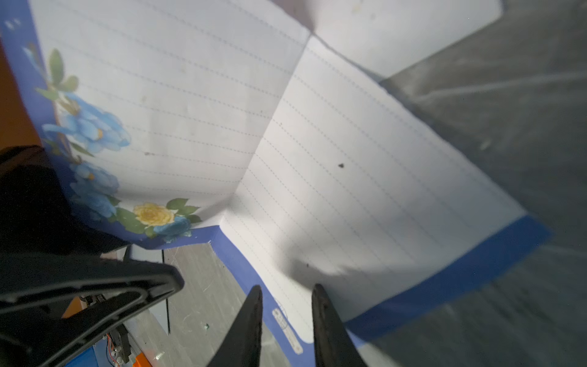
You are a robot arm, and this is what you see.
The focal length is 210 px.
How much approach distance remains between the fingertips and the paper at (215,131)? 0.7 in.
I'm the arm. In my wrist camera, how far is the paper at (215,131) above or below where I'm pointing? Up 2.6 in.
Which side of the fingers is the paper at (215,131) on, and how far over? Left 1.2 in.
